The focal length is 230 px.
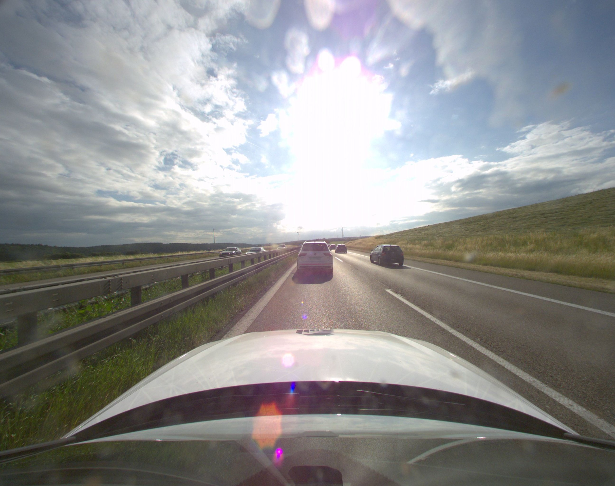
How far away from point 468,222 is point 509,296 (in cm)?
8080

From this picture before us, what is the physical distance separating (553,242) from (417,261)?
12.5 m

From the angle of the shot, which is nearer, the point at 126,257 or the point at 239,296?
the point at 239,296

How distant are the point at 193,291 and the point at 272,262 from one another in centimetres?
818

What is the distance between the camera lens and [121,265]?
19881mm

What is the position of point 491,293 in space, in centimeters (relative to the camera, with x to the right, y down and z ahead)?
(523, 150, 671)

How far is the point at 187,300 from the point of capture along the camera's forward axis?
4195 mm

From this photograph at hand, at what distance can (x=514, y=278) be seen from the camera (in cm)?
1008

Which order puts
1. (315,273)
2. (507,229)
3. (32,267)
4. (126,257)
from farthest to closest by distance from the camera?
(507,229), (126,257), (32,267), (315,273)

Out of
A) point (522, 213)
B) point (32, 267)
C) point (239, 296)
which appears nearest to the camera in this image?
point (239, 296)

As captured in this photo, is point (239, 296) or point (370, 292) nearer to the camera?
point (239, 296)

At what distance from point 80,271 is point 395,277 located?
20501mm

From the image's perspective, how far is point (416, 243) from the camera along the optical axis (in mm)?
45136

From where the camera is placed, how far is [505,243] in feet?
81.8

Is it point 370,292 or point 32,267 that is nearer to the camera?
point 370,292

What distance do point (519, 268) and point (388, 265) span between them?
7.29m

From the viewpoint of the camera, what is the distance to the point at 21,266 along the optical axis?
14.0 m

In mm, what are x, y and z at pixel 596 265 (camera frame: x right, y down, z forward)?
(12739, 1041, 10292)

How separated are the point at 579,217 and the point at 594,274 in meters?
38.3

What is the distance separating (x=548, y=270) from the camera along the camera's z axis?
39.5ft

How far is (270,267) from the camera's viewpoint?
1093cm

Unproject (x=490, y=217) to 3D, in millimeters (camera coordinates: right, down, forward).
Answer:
(57588, -7824, 74247)

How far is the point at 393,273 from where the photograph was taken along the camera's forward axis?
36.6 feet
